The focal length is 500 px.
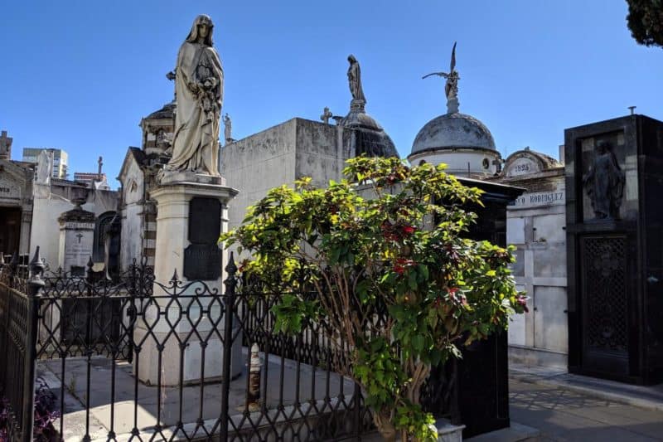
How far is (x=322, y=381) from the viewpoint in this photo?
642 cm

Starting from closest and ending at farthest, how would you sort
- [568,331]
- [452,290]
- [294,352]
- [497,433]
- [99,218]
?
1. [452,290]
2. [497,433]
3. [294,352]
4. [568,331]
5. [99,218]

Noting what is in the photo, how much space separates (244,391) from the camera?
19.2 ft

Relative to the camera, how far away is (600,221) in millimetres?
9102

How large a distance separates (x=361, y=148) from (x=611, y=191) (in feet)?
22.2

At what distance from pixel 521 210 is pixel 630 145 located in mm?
2404

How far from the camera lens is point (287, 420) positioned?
4.42 meters

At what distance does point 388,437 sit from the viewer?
4066 mm

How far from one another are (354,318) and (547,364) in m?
7.35

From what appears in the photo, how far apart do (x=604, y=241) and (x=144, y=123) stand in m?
13.7

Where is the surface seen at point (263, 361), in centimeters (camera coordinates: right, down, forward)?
(-109, 224, 789)

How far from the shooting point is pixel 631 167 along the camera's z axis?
8805mm

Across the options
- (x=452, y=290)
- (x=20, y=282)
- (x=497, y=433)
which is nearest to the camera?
(x=452, y=290)

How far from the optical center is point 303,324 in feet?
13.5

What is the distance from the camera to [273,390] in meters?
5.91

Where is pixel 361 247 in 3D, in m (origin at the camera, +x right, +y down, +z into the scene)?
(0.24, 0.21, 3.87)

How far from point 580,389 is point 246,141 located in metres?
9.92

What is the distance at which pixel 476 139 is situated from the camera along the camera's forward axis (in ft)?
64.3

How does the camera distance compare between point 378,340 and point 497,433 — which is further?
point 497,433

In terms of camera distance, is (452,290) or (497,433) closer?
(452,290)

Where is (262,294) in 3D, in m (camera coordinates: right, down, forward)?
(-0.59, 0.63, 4.24)

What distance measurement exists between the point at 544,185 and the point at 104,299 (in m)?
9.24

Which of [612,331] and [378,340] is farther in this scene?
[612,331]
